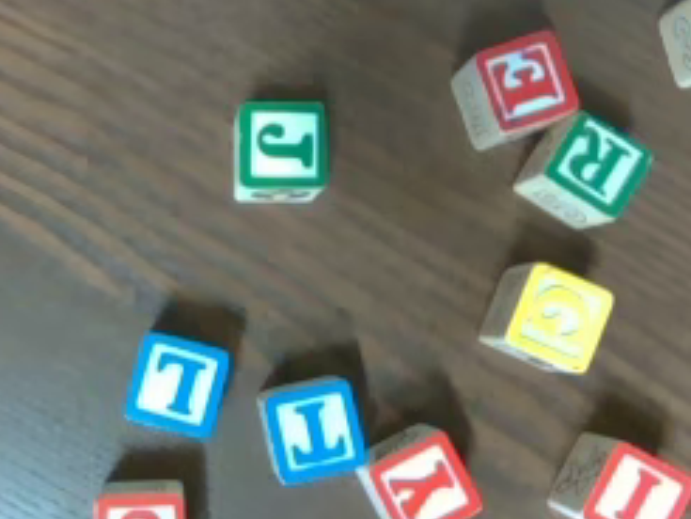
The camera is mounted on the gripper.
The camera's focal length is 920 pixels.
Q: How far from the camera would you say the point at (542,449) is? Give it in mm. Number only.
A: 356
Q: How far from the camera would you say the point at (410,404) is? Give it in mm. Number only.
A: 348
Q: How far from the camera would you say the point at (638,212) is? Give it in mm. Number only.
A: 370
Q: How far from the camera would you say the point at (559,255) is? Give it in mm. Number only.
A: 363
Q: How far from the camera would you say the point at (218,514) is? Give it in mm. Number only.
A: 332
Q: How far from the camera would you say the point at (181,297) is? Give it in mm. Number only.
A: 337
